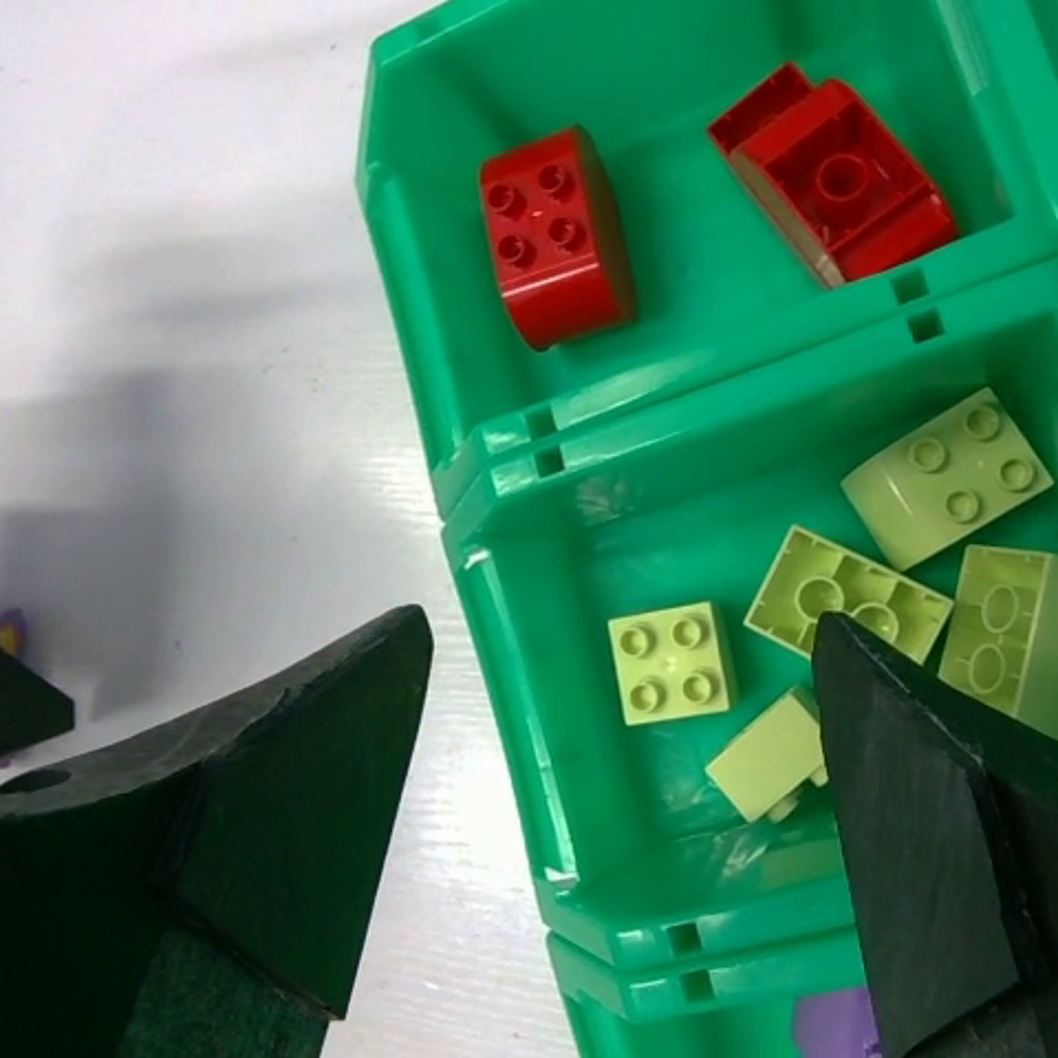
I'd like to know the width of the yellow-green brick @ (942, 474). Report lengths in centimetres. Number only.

3.1

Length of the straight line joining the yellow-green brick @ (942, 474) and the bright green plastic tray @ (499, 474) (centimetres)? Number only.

11.7

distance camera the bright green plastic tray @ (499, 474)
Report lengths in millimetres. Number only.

207

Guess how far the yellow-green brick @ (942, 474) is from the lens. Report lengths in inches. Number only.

9.1

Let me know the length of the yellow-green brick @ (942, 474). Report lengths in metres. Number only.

0.046

